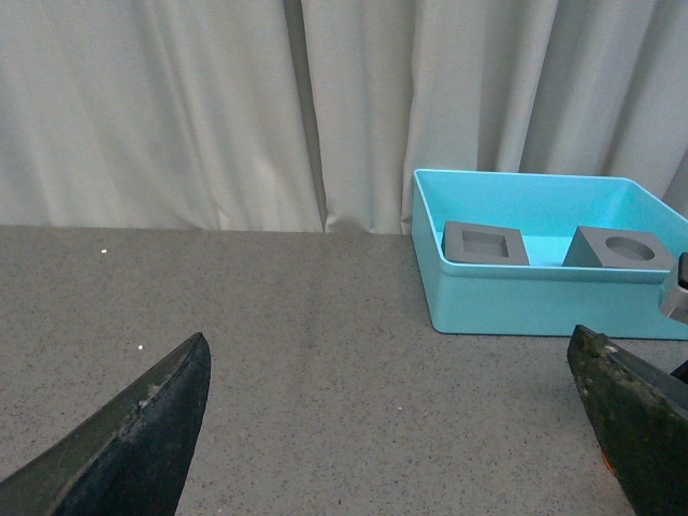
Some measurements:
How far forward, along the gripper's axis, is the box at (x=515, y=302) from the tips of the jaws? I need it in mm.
289 mm

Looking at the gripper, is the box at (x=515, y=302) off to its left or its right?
right

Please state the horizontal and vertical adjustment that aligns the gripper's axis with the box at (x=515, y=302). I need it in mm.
171 mm right / 192 mm down

